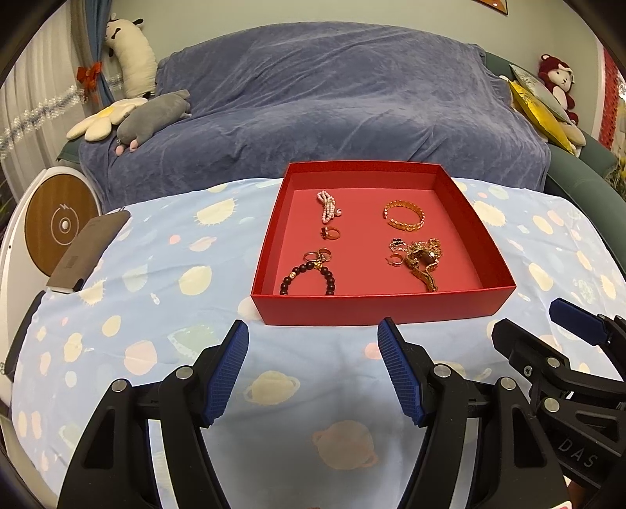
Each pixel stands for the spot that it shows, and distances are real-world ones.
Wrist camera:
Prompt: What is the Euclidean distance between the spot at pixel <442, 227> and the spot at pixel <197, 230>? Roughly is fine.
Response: Estimated: 35cm.

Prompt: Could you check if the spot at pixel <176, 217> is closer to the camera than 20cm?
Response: No.

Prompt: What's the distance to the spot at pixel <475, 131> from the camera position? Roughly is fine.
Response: It's 68cm away.

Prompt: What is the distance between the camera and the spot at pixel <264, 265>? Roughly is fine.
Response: Estimated at 22cm.

